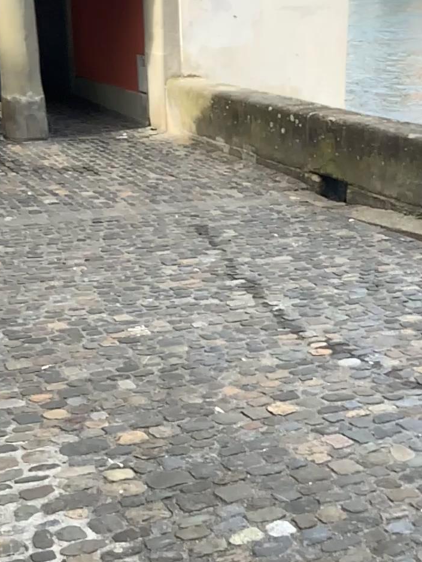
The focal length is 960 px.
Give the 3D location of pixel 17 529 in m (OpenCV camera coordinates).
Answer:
(-0.56, 0.71, 2.72)

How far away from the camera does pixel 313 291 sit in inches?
196

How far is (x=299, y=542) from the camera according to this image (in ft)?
8.75

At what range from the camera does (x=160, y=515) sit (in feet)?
9.18

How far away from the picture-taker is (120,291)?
4.86m

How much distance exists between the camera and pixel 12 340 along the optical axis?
164 inches

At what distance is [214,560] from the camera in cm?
258

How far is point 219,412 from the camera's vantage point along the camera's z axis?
350cm

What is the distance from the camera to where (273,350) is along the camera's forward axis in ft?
13.5

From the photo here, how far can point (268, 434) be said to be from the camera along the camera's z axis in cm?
333
